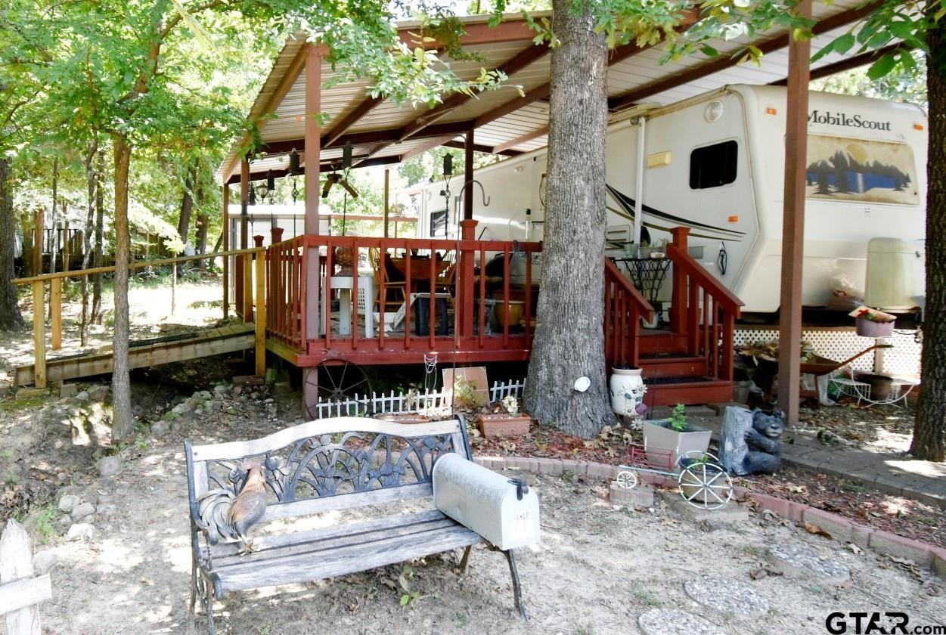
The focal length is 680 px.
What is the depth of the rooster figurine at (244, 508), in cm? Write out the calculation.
Endpoints: (258, 464), (238, 553)
Actual size ≈ 35.6 cm
Size in pixels = √((258 − 238)² + (553 − 464)²) = 91 px
Distance = focal length × actual size ÷ size in pixels = 680 × 35.6 ÷ 91 = 266.0 cm
